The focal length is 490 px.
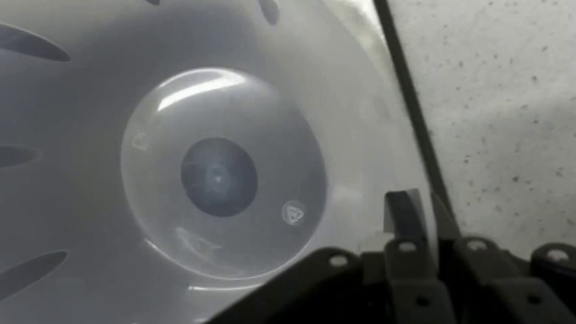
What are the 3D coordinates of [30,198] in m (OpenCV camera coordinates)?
(-0.103, 0.015, 0.207)

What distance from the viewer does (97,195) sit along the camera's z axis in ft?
0.736

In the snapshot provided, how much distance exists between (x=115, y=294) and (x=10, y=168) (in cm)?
6.8

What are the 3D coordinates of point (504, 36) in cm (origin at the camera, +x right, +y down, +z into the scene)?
(10.8, -6.3, 24.3)

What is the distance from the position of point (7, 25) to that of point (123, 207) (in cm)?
9.2

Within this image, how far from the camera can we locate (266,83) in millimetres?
211

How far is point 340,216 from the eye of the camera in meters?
0.212

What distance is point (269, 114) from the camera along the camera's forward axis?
0.217 meters

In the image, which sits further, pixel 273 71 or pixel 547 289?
pixel 273 71

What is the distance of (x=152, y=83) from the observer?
0.219 metres

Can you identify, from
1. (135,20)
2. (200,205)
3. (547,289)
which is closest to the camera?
(547,289)

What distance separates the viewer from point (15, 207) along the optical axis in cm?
20.3

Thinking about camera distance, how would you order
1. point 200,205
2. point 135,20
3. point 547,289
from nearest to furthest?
1. point 547,289
2. point 135,20
3. point 200,205

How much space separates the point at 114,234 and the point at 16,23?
0.098 metres

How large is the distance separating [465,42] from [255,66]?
0.375 ft

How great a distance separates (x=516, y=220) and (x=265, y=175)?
0.474 feet

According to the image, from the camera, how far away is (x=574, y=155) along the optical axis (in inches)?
9.66

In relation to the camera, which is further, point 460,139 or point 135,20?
point 460,139

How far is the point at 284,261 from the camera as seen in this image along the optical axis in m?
0.231

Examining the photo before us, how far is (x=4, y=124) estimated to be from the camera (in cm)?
19.2

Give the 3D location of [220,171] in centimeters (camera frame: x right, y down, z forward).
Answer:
(-3.0, 0.4, 22.7)

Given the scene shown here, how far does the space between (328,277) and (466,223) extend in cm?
18.5

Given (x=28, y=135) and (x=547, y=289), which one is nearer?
(x=547, y=289)
